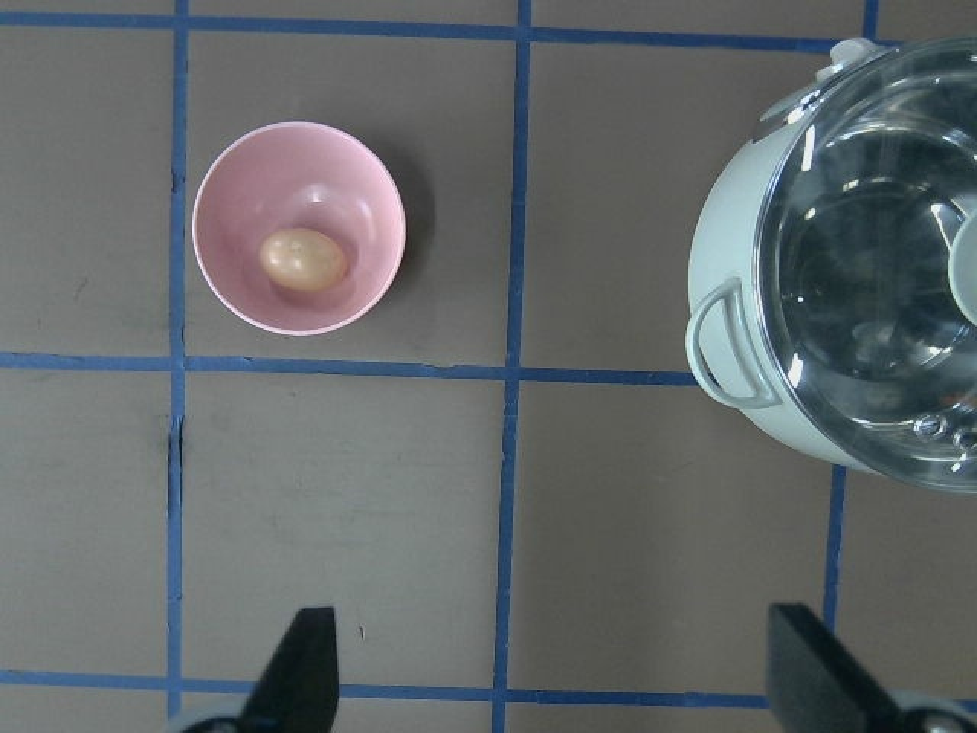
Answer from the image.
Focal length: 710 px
> how much sideways and how much vertical for the gripper to target the pink bowl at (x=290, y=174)
Left: 15.0 centimetres and up: 15.5 centimetres.
> What's the approach distance from the fingertips to the pot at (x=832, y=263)?
30.7 centimetres.
> To get the tool pointing straight at the pot, which way do I go and by how much?
Right: 20.8 centimetres and up: 9.4 centimetres.
> Report the horizontal and vertical correction that brings the gripper in line with the egg.
Left: 14.1 centimetres and up: 9.7 centimetres.
